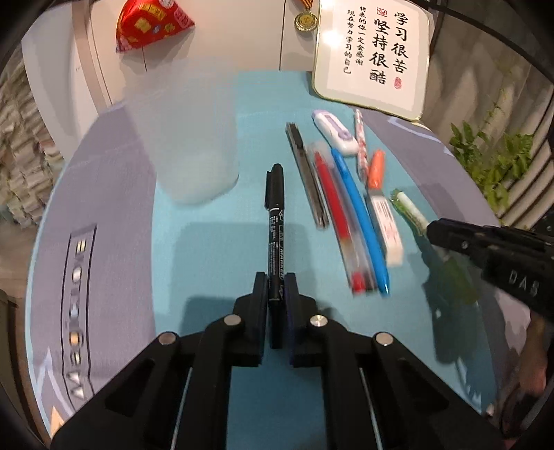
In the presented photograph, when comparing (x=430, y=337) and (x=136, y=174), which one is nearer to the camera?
(x=430, y=337)

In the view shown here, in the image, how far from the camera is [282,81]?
0.301 meters

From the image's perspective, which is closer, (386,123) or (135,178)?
(135,178)

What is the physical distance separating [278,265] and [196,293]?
0.055 metres

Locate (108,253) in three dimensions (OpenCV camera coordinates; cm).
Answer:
(-13.4, 2.2, 12.7)

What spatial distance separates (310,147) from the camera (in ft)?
0.655

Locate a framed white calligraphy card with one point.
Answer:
(372, 52)

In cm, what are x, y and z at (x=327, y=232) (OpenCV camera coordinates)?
(3.6, 0.5, 15.2)

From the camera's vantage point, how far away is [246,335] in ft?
0.234

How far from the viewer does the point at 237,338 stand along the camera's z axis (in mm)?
70

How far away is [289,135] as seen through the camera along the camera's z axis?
0.202 meters

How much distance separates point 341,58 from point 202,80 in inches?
10.26

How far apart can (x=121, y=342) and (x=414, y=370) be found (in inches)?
6.23

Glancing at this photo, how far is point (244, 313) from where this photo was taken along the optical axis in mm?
83

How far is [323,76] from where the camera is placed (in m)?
0.249

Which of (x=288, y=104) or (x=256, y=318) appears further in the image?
(x=288, y=104)

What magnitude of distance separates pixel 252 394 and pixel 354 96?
36.0cm

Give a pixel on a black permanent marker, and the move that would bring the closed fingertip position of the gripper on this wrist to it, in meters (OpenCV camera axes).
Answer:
(275,215), offset (-0.002, -0.042, 0.015)

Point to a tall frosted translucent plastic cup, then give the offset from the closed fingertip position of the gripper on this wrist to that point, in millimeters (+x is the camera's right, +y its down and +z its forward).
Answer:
(189, 138), offset (-51, -86, -23)

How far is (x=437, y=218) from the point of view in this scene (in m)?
0.168
